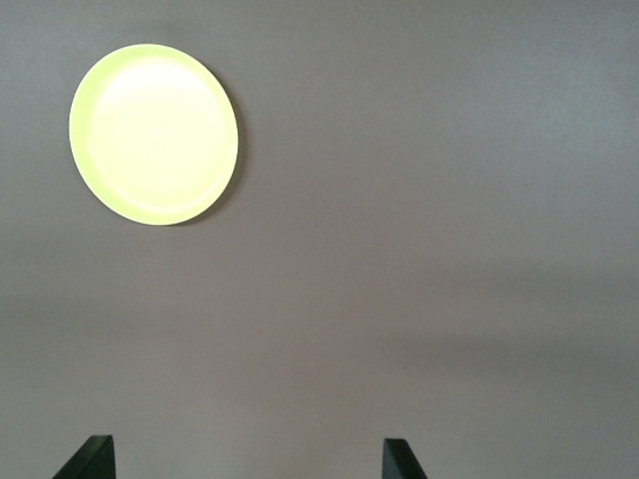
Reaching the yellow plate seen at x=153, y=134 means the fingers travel 0.129 m left, 0.184 m up and 0.358 m forward.
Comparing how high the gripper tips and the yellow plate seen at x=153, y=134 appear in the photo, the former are lower.
